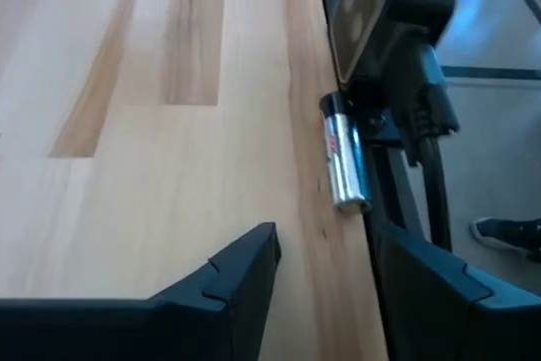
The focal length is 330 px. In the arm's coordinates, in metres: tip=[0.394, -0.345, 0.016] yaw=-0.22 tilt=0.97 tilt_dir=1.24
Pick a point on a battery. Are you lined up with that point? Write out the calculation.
Battery: at (346, 163)
Spot straight below the gripper: (324, 244)
Offset right in the picture ≈ 0.005 m
Offset up in the picture ≈ 0.023 m
Picture right, in the arm's axes = (cos(yaw), sin(yaw)) = (cos(-0.22), sin(-0.22)) = (0.976, -0.218)
Picture up, in the arm's axes = (-sin(yaw), cos(yaw)) = (0.218, 0.976)
Move = offset right * picture right + offset up * picture up = 0.005 * (0.976, -0.218) + 0.023 * (0.218, 0.976) = (0.010, 0.021) m
Goal = tip + move = (0.394, -0.345) + (0.010, 0.021) = (0.404, -0.324) m
Distance to move = sqrt(0.010^2 + 0.021^2) = 0.023 m
Lined up (within 0.02 m)? 0.023 >= 0.02, so no
